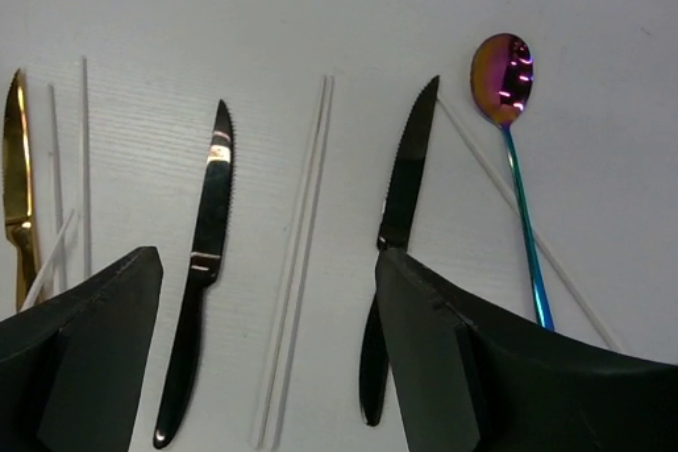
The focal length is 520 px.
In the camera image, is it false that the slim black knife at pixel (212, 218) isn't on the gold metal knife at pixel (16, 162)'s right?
yes
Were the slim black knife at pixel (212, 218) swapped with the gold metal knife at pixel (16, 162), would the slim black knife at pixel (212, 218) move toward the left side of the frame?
yes
